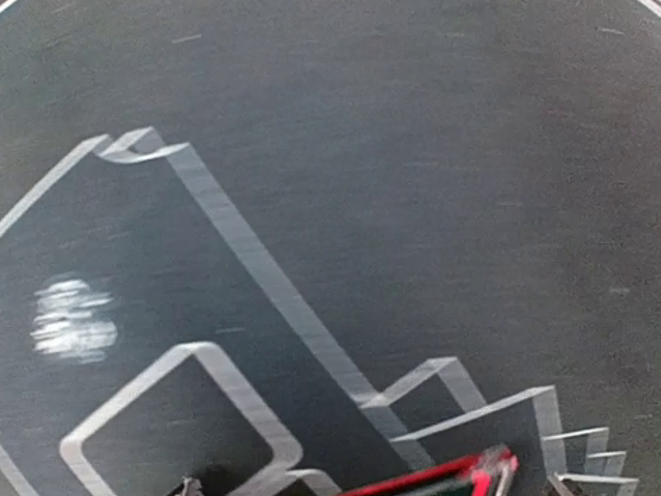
### Could you estimate how far the point at <361, 457> is from the camera? Reply in plain English.
Looks like 9.4 cm.

### What is the depth value of the point at <324, 282>? Reply in plain English.
I'd estimate 9.6 cm.

### Find the real distance, not the image one, between the point at <640, 449> and the point at <361, 457>. Reply in plain English.
That's roughly 7.3 cm.

### depth of the point at <308, 268>
Reply in plain English.
The camera is 9.6 cm from the point at <308, 268>.

